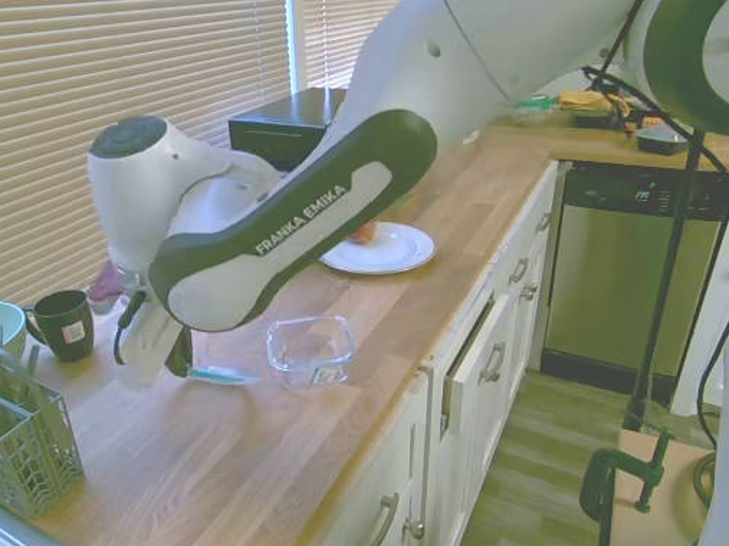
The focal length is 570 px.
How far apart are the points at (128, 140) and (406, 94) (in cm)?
24.5
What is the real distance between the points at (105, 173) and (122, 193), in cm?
2.2
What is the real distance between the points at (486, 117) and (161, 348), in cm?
39.9
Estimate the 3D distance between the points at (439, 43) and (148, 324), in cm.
37.6
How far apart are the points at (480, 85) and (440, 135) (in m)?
0.041
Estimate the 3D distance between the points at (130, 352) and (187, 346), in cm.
15.1
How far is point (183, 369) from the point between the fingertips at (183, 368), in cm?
1.8
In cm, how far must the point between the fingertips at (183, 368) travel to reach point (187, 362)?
2.3
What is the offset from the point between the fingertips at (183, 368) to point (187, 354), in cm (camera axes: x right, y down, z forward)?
1.1, -2.3, -2.4
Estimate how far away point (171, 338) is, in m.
0.633
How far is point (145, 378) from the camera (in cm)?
58.5
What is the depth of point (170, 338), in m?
0.629
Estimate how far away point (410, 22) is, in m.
0.382
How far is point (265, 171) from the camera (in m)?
0.527
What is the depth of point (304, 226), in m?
0.413
